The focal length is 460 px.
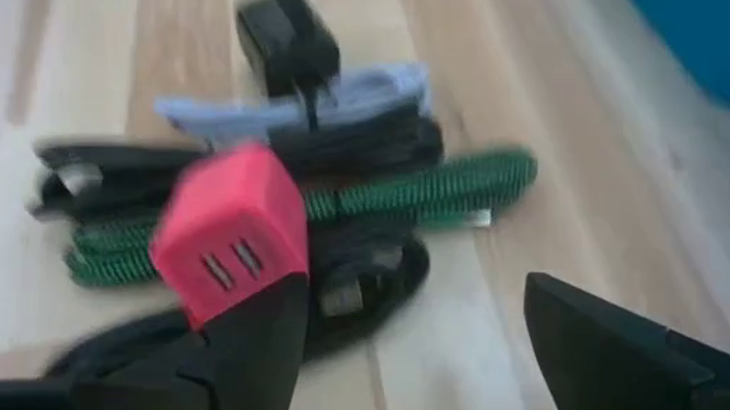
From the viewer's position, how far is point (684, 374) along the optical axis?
59mm

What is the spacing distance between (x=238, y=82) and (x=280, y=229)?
0.392ft

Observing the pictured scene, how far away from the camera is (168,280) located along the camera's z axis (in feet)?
0.387

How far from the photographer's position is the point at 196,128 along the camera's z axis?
0.172 metres

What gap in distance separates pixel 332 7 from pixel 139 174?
13.2 centimetres

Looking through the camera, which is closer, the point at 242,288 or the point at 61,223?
the point at 242,288

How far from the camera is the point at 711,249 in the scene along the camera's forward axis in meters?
0.169

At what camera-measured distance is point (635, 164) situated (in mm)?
188

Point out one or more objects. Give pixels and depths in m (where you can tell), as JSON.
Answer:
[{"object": "red charger block", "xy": [229, 229], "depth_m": 0.114}, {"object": "green braided cable", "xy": [346, 198]}, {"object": "black plug", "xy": [286, 40], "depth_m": 0.182}]

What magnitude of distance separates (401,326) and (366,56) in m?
0.130

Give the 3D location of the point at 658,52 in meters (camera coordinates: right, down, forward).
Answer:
(0.143, -0.074, 0.218)

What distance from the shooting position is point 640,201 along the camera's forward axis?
18.0cm

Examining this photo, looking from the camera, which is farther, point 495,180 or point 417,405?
point 495,180

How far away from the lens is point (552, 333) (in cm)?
9.1

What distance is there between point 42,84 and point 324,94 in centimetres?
13.5

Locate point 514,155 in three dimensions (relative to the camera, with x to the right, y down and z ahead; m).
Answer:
(0.058, -0.019, 0.175)

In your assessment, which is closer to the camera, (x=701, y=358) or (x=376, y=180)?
(x=701, y=358)

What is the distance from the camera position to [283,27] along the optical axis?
0.608ft
